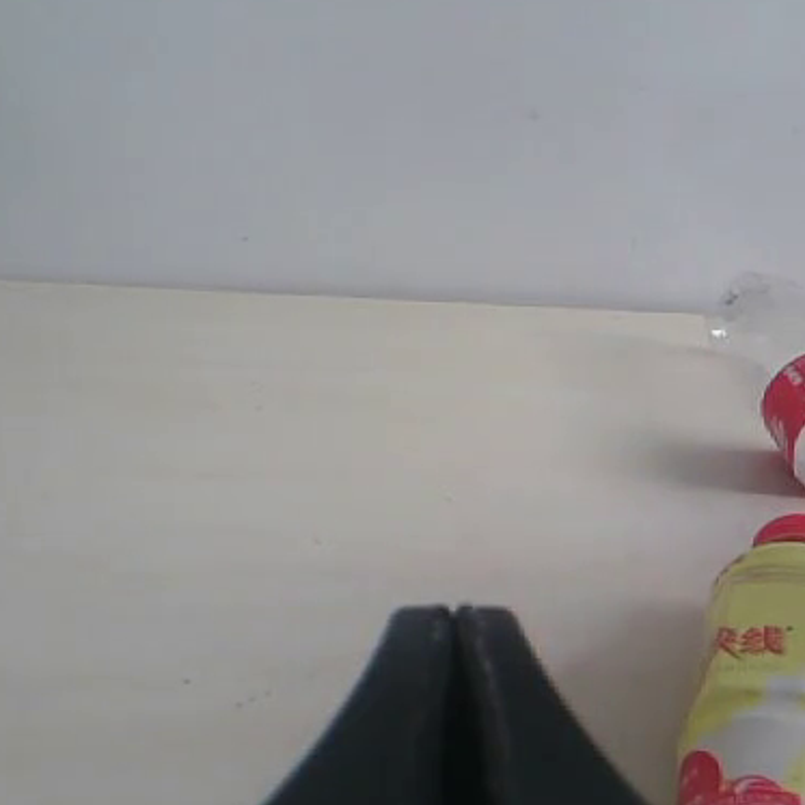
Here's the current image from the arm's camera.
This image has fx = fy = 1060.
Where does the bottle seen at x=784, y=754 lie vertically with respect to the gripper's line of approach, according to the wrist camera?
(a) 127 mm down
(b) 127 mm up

a

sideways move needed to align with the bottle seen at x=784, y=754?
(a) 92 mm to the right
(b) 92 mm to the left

a

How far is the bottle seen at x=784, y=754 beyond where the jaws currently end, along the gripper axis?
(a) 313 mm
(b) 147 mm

b

